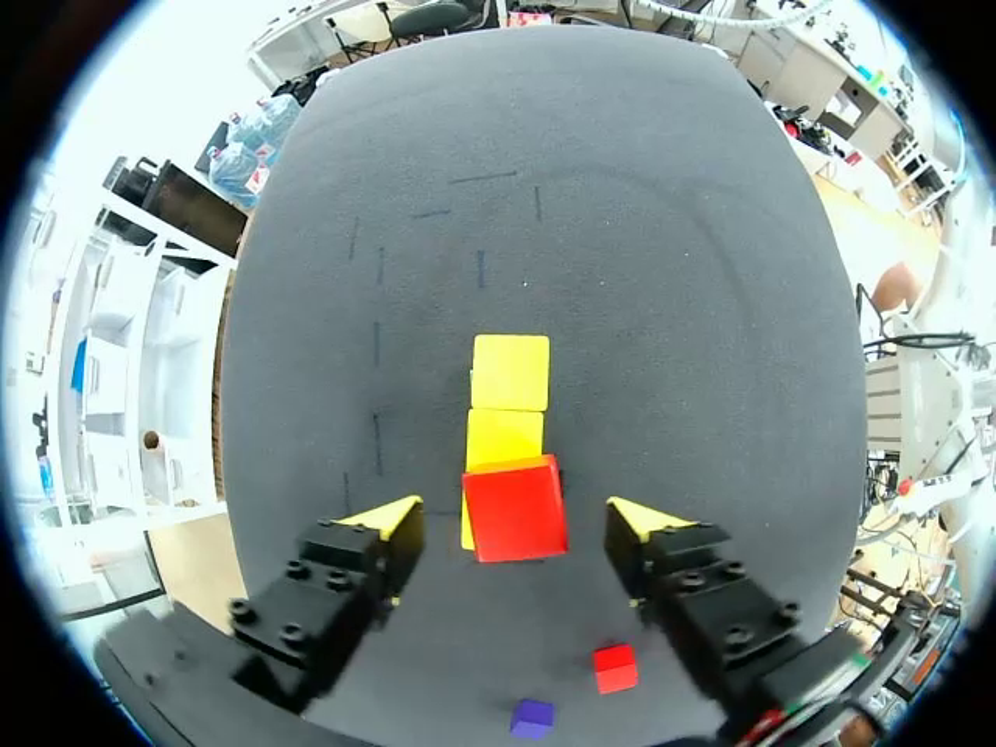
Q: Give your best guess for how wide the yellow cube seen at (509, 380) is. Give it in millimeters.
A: approx. 30 mm
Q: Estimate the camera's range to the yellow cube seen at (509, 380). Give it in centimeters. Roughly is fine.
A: approx. 13 cm
